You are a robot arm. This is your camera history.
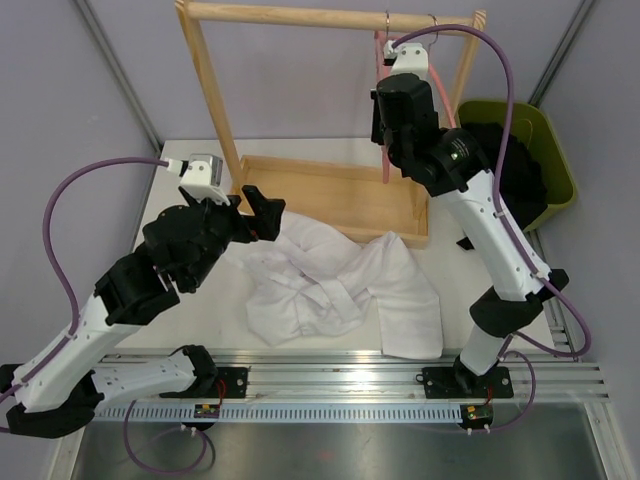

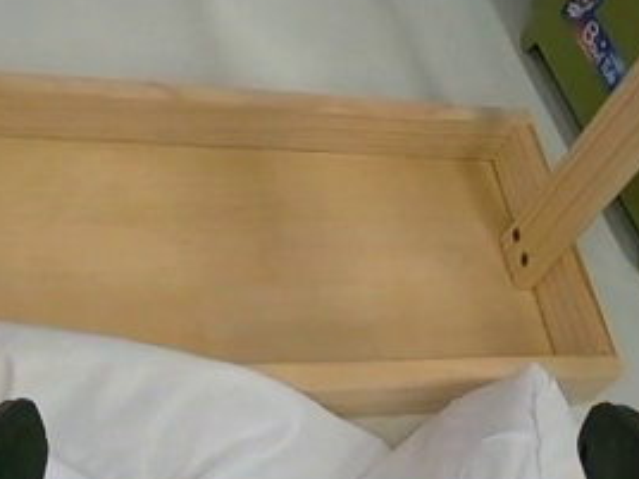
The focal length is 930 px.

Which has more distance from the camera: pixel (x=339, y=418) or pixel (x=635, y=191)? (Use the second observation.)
pixel (x=635, y=191)
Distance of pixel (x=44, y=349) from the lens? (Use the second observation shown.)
around 491 mm
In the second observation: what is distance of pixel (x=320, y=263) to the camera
around 660 mm
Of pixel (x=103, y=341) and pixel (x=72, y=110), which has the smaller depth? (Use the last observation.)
pixel (x=103, y=341)
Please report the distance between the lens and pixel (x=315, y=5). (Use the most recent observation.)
around 826 mm
